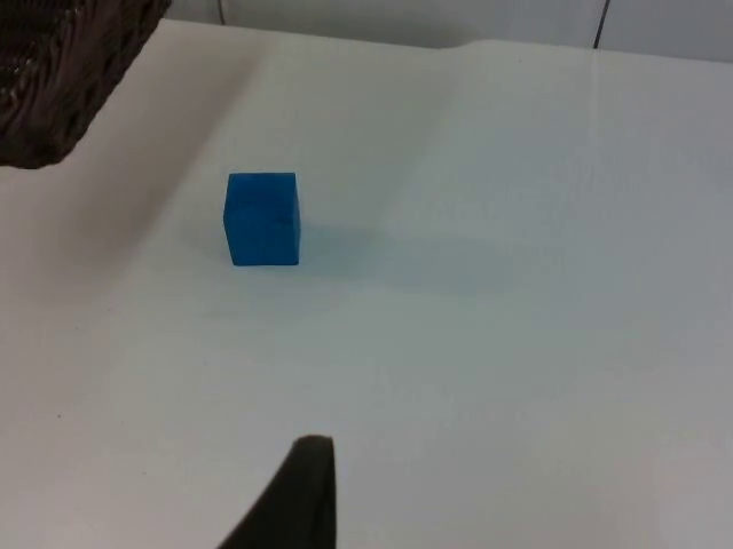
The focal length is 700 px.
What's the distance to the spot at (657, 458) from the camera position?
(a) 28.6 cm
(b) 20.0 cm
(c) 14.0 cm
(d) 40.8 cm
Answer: d
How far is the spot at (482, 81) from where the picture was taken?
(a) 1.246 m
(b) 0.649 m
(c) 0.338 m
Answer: b
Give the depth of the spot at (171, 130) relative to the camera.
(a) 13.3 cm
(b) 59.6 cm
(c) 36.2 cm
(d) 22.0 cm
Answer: b
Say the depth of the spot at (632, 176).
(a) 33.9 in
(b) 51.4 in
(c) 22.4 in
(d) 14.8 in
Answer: c
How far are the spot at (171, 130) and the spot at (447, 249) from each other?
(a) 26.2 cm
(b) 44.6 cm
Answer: a
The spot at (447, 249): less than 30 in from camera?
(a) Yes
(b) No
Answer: a
